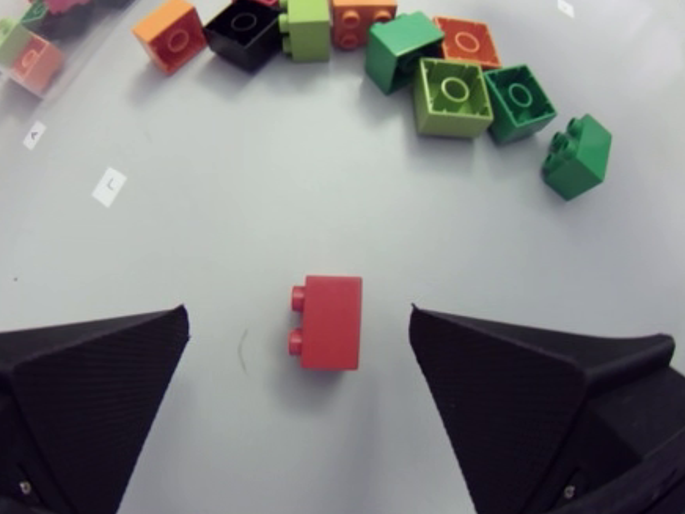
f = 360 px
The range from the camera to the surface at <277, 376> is 5.6 in.
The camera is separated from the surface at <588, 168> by 5.2 in.
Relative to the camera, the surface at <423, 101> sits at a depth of 5.7 in.
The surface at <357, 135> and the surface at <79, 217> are 5.9 in apart.
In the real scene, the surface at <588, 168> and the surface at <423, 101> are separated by 3.3 in, point to point.
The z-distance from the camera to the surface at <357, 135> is 6.3 in.
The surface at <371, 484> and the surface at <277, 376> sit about 2.7 in from each other.
